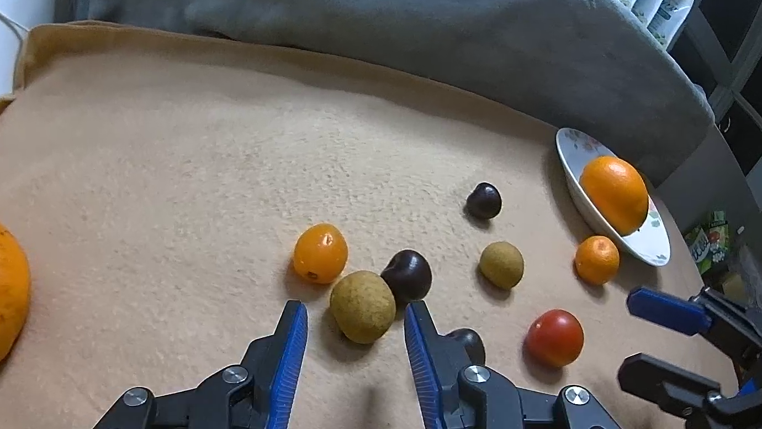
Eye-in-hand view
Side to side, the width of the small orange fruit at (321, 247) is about 23 mm.
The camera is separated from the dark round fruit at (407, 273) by 150 mm.
